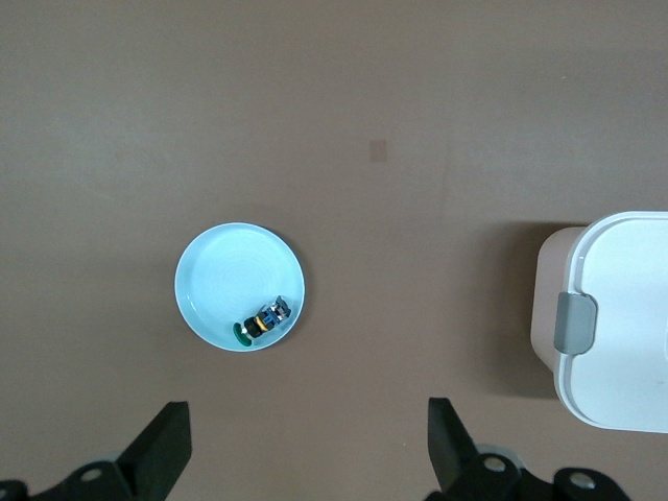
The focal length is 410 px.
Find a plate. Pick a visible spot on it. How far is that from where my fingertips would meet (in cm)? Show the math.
Where the fingertips would meet: pixel (312, 408), depth ≈ 16.4 cm
Plate: pixel (233, 270), depth ≈ 57.9 cm
Ahead = object depth − fingertip depth = 57.9 − 16.4 = 41.5 cm
Right of the fingertips ≈ -13.9 cm
Down from the fingertips ≈ -4.0 cm
Distance = √(ahead² + right² + down²) = √(41.5² + (-13.9)² + (-4.0)²) = 43.9 cm
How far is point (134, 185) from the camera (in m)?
0.573
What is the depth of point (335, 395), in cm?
59.7
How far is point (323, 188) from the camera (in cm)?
56.3
